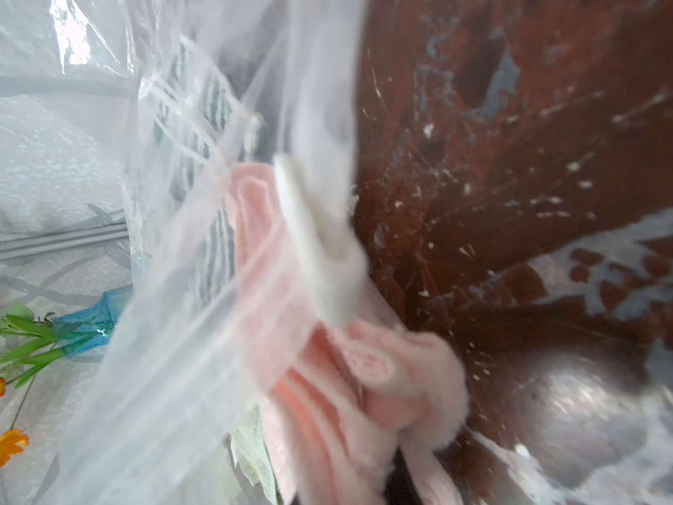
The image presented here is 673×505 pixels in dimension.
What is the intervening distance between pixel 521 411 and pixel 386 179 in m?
0.10

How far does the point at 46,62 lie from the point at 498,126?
0.60 metres

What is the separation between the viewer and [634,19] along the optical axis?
6.0 cm

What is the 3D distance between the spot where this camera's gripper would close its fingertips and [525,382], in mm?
61

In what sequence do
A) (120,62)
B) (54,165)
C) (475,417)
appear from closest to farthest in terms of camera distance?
(475,417) → (120,62) → (54,165)

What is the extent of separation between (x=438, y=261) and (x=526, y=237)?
0.03 metres

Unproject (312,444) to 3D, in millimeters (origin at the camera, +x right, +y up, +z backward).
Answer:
(-6, -49, -79)

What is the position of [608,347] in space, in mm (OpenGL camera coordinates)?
(78, -26, -76)

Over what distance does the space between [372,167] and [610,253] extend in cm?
8.8

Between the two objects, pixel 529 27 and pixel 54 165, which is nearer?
pixel 529 27

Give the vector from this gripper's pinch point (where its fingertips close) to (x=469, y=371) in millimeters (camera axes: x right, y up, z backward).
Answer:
(48, 5, -19)

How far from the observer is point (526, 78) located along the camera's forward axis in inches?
3.03

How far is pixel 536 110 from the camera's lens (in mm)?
77

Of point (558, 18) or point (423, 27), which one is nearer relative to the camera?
point (558, 18)

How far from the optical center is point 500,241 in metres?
0.09

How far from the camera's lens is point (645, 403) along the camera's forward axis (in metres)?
0.07

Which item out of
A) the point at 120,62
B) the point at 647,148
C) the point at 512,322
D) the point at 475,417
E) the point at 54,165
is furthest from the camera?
the point at 54,165

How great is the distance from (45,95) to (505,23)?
2.058ft

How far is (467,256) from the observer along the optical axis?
103 mm

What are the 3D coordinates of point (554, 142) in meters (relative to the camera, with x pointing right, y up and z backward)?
(0.061, 0.029, -0.075)

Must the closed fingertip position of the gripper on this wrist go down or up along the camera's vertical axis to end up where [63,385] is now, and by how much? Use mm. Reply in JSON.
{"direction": "down", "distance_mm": 205}

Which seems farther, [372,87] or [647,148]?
[372,87]

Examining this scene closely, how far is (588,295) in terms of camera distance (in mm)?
77

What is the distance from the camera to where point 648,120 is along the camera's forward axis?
0.200 feet

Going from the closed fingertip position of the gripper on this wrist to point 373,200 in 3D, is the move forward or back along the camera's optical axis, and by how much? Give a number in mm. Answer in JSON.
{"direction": "forward", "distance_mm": 38}

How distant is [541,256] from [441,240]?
0.04 metres

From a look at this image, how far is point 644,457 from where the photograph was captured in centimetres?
7.5
